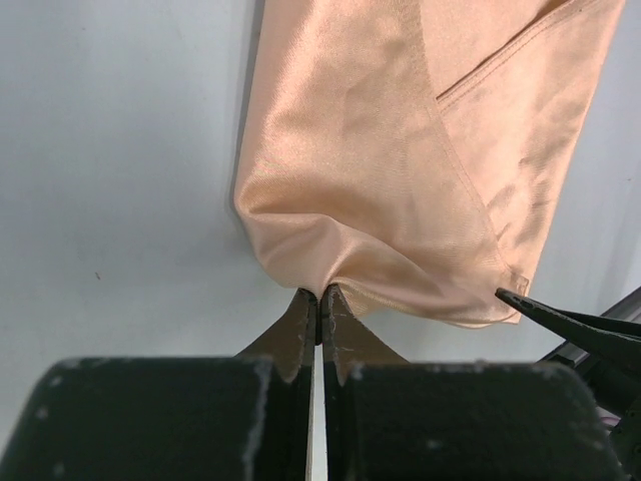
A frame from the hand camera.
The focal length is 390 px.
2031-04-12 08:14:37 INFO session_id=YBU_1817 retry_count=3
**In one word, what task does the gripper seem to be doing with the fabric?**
Folding

**What is the distance between the surface at (x=127, y=128) and the napkin near (x=401, y=170), measured point to point? [inches] A rough figure will do.**
5 inches.

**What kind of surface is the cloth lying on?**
It is lying on a smooth, plain, pale grey-white surface.

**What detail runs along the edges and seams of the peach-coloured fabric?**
Lines of stitching

**Report the point-to-point distance between the surface at (x=175, y=233) and the surface at (x=622, y=330). [inches] A rough figure will do.**
8 inches.

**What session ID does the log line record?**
The session ID recorded is YBU_1817.

